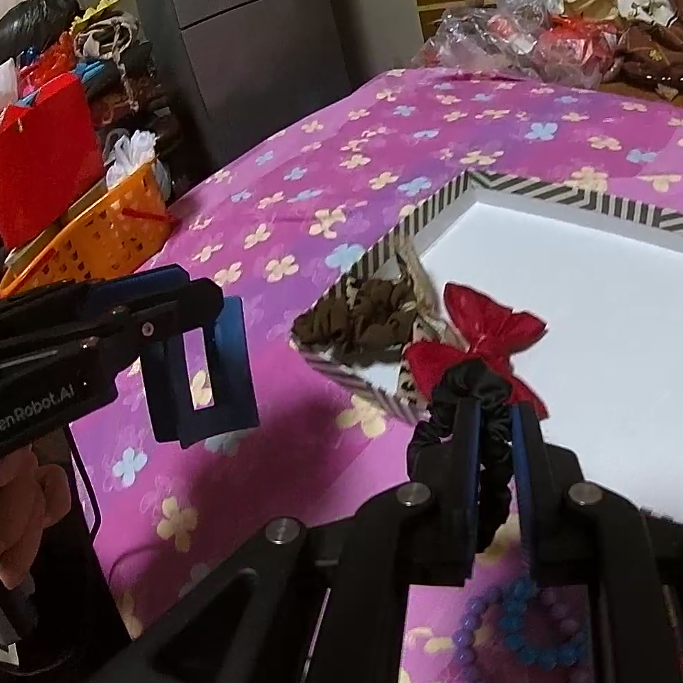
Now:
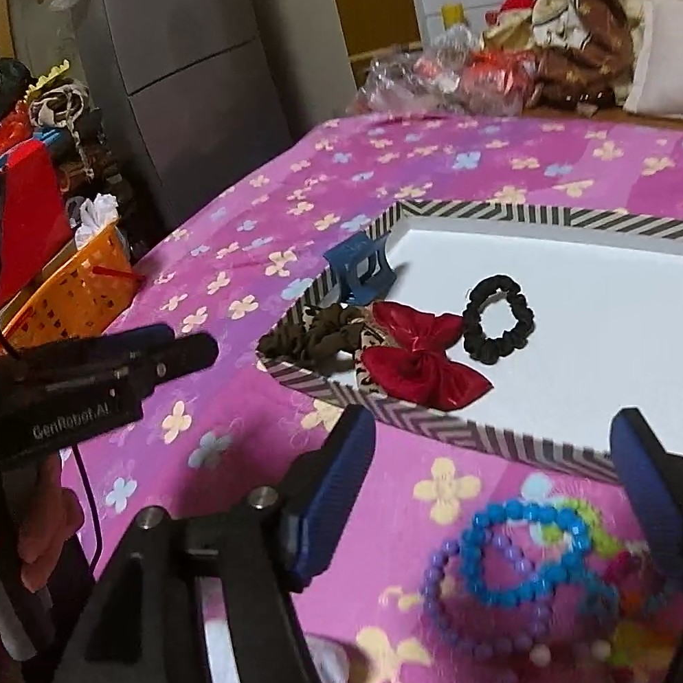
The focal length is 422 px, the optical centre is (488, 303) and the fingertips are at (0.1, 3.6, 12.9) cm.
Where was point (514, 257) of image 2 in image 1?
[592, 252]
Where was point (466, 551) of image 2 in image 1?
[511, 604]
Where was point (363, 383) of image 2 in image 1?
[403, 387]
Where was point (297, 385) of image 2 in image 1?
[334, 377]
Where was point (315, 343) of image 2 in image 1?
[360, 331]
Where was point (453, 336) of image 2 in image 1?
[526, 340]
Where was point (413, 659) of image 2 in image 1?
out of view
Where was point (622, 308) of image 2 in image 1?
out of view
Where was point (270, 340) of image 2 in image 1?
[309, 325]
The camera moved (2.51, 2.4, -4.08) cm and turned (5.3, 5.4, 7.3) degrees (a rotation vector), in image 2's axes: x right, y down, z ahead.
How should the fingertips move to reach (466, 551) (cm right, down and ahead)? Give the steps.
Match in image 1: (511, 604)
Lens distortion: too large to triangulate
Depth by eye ≈ 18.2 cm
Right of the camera ≈ -1.0 cm
Down from the camera ≈ 12.3 cm
Offset = (right, down, depth) - fingertips = (-1.0, 12.3, 18.2) - (0.1, 3.6, 12.9) = (-1.1, 8.7, 5.3) cm
Would the fingertips close on that exact spot? no
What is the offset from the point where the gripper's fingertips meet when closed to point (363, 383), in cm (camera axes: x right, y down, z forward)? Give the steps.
Match in image 1: (403, 387)
Lens distortion: small
Corrected for the turn = (403, 387) rotated by (-5.3, -5.4, -7.3) degrees = (373, 444)
Shift in y = 444 - 383 = 61 px
Pixels from centre = 444 - 303 = 141 px
Depth = (focal length * move down - pixels from centre * move ahead) / shift = (422 * 2.4 - 141 * (-4.08)) / 61 = (1012.8 - (-575.28)) / 61 = 1588.08 / 61 = 26.0 cm
Right of the camera ≈ -8.0 cm
Down from the camera ≈ 5.1 cm
Offset = (right, down, depth) - fingertips = (-8.0, 5.1, 26.0) - (0.1, 3.6, 12.9) = (-8.1, 1.5, 13.1) cm
Would the fingertips close on that exact spot? no
